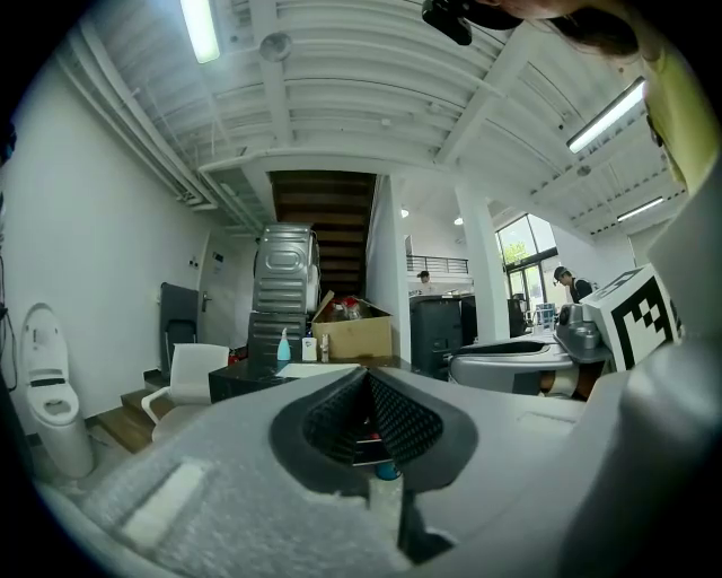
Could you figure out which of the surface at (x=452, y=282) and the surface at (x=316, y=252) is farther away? The surface at (x=452, y=282)
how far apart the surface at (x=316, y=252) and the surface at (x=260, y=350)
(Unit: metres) 1.08 m
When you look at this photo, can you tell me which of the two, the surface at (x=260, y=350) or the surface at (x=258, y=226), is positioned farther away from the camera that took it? The surface at (x=258, y=226)
